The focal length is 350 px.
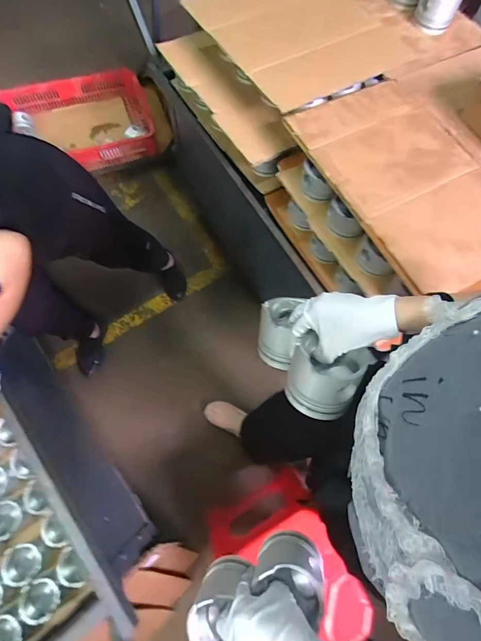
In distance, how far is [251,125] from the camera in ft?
2.74

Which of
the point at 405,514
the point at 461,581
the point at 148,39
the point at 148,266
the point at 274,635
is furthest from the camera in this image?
the point at 148,266

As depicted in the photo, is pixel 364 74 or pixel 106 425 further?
pixel 106 425

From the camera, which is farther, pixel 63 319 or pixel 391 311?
pixel 63 319

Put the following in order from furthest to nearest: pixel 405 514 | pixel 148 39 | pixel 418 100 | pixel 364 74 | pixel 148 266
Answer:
pixel 148 266 → pixel 148 39 → pixel 364 74 → pixel 418 100 → pixel 405 514

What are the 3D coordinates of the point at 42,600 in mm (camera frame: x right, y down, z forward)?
(-508, 711, 960)

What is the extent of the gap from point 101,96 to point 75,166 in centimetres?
107.9

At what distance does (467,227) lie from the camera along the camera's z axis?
0.66 m

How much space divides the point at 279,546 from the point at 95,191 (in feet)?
2.67

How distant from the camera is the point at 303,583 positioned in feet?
1.52

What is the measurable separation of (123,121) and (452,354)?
1.75 meters

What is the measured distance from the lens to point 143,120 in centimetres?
159.4

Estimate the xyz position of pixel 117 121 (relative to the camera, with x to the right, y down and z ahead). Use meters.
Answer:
(-0.569, -0.921, 1.560)

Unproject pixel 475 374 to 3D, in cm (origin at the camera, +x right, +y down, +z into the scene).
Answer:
(16.9, 3.8, 25.2)

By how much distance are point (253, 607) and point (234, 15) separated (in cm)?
117.9

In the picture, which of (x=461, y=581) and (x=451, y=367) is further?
(x=451, y=367)

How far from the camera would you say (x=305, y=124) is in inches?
28.58

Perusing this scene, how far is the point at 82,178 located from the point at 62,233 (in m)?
0.16

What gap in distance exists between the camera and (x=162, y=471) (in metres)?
1.31

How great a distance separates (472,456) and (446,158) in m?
0.68

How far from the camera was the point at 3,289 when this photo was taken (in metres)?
0.55

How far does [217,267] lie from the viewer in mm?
1601

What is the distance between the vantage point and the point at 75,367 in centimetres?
139.7
